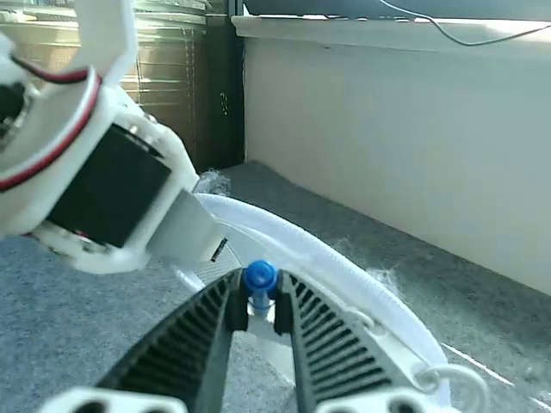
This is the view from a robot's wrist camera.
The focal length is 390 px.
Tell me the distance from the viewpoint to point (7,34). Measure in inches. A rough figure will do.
21in.
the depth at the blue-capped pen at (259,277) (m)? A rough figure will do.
0.12m.
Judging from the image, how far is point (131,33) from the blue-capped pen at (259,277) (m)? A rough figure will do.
0.08m.
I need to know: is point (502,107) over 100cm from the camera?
No.
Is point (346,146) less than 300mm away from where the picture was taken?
No.
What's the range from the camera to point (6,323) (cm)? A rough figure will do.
36cm.
